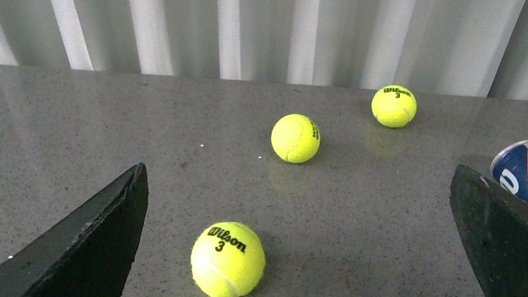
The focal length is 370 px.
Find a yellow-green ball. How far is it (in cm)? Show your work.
Location: (228, 254)
Opposite edges: (191, 261), (264, 261)
Span in pixels = 264 - 191 = 73 px
Actual span ≈ 6.6 cm
Distance = focal length * actual span / span in pixels = 370 * 6.6 / 73 = 33.5 cm
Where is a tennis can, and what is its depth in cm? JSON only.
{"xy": [525, 168], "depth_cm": 41.0}
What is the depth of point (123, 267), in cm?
8.6
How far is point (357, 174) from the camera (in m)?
0.503
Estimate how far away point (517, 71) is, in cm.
68.9
